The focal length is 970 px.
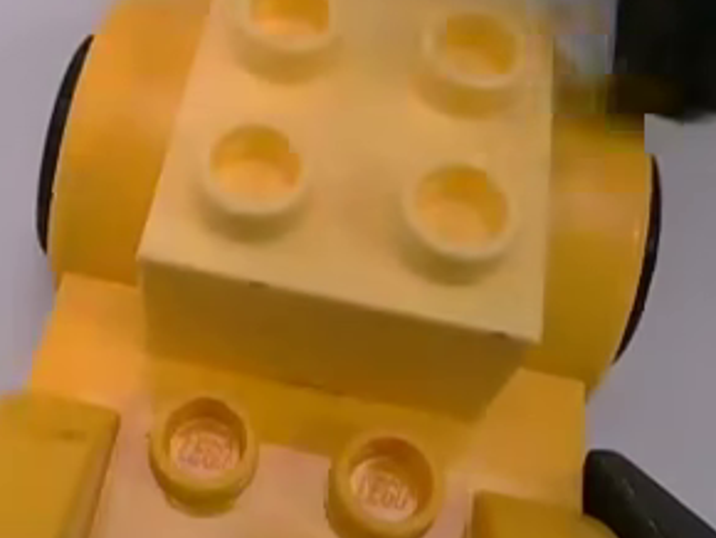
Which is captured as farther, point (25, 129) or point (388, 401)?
point (25, 129)

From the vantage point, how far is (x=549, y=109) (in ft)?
0.26

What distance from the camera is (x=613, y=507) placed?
0.09 m

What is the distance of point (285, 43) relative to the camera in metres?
0.08

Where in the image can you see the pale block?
(346,154)

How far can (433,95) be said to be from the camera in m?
0.08

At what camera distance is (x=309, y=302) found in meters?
0.07

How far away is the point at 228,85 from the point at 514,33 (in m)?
0.02

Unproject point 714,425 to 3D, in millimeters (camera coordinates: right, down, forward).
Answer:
(40, 17, 117)

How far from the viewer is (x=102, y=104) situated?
0.271 ft

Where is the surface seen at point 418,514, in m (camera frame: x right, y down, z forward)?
(0.004, 0.019, 0.080)

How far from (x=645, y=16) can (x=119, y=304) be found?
0.05 metres

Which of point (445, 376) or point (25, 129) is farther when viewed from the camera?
point (25, 129)

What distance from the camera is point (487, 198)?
0.07m

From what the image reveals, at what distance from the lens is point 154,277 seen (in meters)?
0.07

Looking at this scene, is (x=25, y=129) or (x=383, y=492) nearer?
(x=383, y=492)

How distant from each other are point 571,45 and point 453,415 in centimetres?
3.5

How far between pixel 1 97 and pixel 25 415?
0.190 feet
